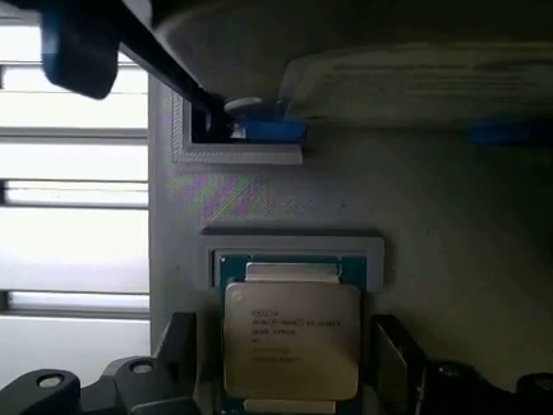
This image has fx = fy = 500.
**Question:** What's the straight distance from the spot at pixel x=281, y=379 over to the cpu at x=291, y=340? In cm, please.
**Answer:** approx. 1.3 cm

**Question:** Could you work out the distance between the spot at pixel x=542, y=257 and the spot at pixel x=310, y=282? In cm, please.
**Answer:** approx. 7.7 cm

**Question:** Let me know the depth of the spot at pixel x=230, y=187. In cm, please.
**Answer:** approx. 16.2 cm

**Question:** What is the true 3D distance from the spot at pixel x=230, y=187 to the spot at pixel x=22, y=330? In cm, please.
**Answer:** approx. 9.2 cm

**Question:** Give me the depth of the cpu at x=291, y=340. In cm, please.
**Answer:** approx. 15.6 cm

**Question:** Find out if the spot at pixel x=310, y=282 is farther than 6.2 cm from the camera
Return a boolean.
**Answer:** true

**Question:** distance from camera to the spot at pixel x=281, y=379? In cm, please.
**Answer:** approx. 15.7 cm

**Question:** Between the spot at pixel x=244, y=213 and the spot at pixel x=127, y=213, how far is it? In cm, please.
**Answer:** approx. 4.1 cm

